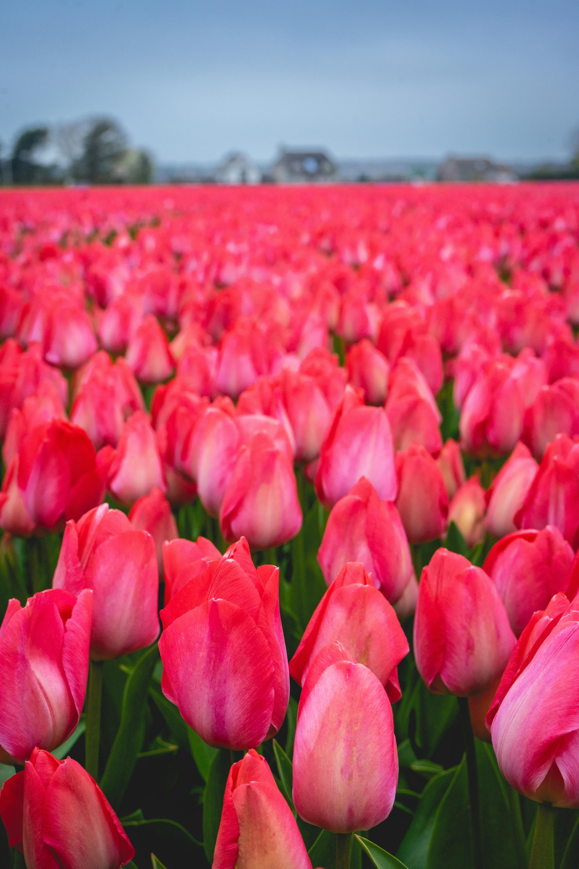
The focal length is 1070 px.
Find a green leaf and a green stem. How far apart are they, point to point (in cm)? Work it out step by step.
Green leaf: at (128, 728), depth ≈ 47.0 cm
Green stem: at (94, 718), depth ≈ 43.7 cm
Gap across the image ≈ 1.6 cm
Depth gap = 47.0 - 43.7 = 3.3 cm
Total distance = √(gap across the image² + depth gap²) = √(1.6² + 3.3²) = 3.7 cm
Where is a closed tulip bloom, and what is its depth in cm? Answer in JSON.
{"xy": [226, 653], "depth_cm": 35.2}
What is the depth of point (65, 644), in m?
0.374
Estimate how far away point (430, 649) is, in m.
0.398
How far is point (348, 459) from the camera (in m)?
0.510
